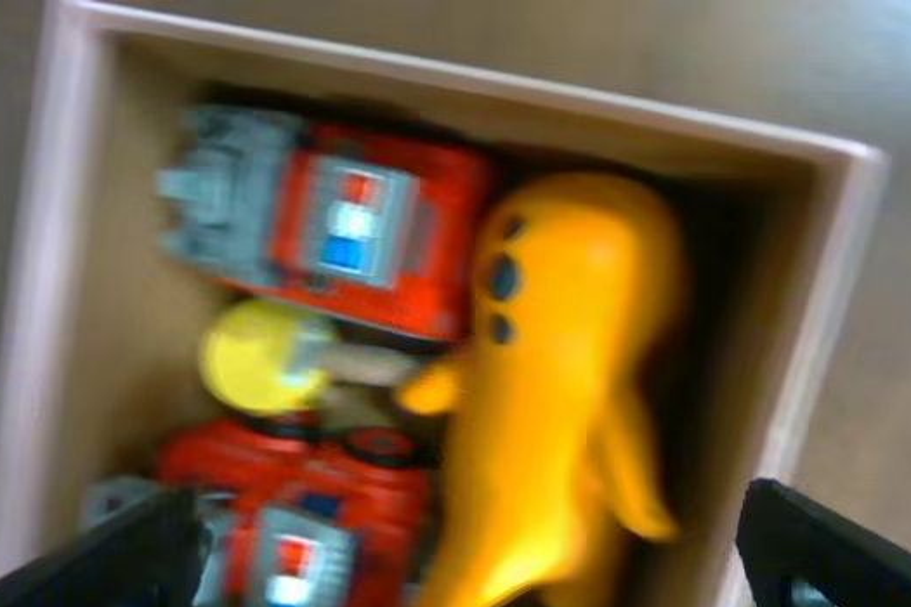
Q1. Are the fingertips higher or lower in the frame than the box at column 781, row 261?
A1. The fingertips are lower in the frame.

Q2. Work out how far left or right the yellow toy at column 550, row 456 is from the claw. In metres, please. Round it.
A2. Approximately 0.02 m to the right.

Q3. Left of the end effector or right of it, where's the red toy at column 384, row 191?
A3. Easy: left.

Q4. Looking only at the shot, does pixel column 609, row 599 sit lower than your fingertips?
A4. Yes.

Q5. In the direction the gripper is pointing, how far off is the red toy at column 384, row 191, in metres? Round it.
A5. Approx. 0.09 m.

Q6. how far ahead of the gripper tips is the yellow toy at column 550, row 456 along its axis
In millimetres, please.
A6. The yellow toy at column 550, row 456 is 54 mm ahead.

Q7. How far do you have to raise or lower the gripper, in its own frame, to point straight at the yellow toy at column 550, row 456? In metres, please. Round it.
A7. The gripper should go 0.03 m down.

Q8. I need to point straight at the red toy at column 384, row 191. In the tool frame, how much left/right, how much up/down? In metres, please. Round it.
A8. You'd move 0.03 m to the left and 0.03 m up.

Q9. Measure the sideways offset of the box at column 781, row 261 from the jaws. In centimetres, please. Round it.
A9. It's 8 cm to the right.

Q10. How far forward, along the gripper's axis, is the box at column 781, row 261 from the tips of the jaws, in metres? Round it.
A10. Around 0.06 m forward.

